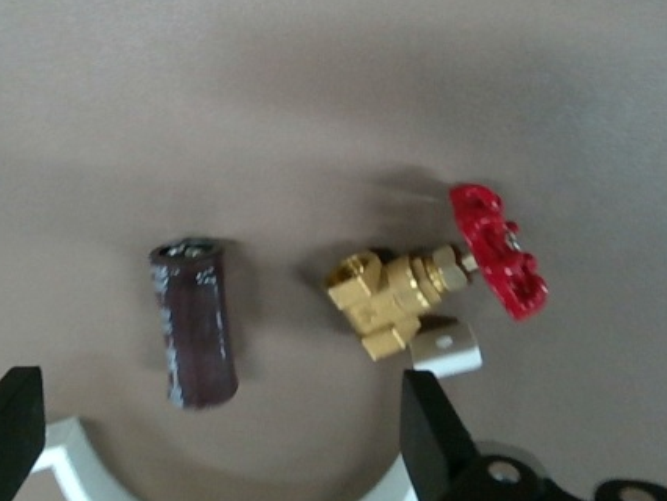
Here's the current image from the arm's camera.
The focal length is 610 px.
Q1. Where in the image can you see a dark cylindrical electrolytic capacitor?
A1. [196, 323]

